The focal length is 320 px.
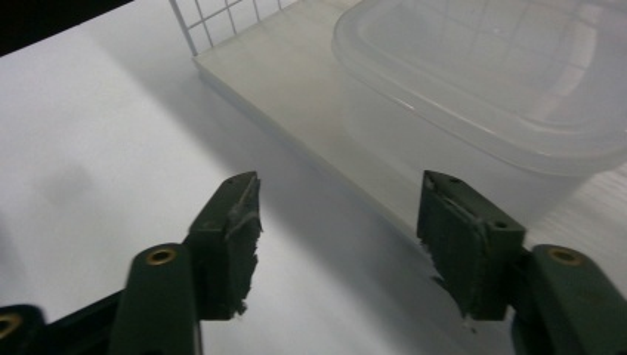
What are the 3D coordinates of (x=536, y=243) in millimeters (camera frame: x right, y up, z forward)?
(102, -30, 147)

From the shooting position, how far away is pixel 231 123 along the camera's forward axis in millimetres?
232

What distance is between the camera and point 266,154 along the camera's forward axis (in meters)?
0.213

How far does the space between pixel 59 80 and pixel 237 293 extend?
0.308 meters

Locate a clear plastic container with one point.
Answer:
[473, 82]

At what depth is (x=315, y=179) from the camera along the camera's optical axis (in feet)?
0.650

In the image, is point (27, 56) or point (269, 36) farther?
point (27, 56)

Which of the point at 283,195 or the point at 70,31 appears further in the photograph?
the point at 70,31

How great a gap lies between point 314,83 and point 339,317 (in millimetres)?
152

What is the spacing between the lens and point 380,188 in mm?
171

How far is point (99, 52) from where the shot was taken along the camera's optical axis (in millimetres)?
299

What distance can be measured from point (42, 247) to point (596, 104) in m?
0.342

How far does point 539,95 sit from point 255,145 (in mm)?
187

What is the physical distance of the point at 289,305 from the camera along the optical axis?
15.8cm

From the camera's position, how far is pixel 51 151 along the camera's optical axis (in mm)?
231

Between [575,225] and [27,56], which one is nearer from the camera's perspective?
[575,225]

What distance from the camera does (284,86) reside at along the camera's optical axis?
22.6 centimetres

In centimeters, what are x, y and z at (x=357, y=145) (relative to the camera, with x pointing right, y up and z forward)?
(2.6, 1.8, 18.9)
